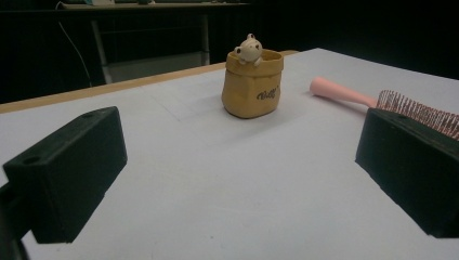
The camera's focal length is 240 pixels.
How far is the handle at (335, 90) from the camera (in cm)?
34.9
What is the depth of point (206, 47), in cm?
184.1
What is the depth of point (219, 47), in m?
1.918
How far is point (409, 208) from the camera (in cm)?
6.7
